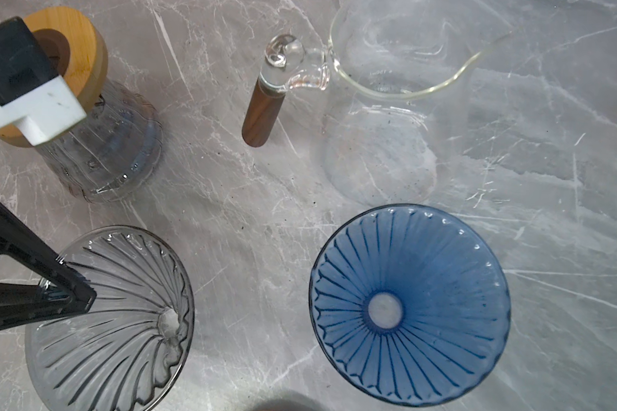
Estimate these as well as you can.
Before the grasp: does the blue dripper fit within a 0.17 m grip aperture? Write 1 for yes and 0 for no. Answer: 1
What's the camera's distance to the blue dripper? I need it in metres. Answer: 0.215 m.
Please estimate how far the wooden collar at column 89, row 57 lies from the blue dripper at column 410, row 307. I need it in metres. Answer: My estimate is 0.263 m.
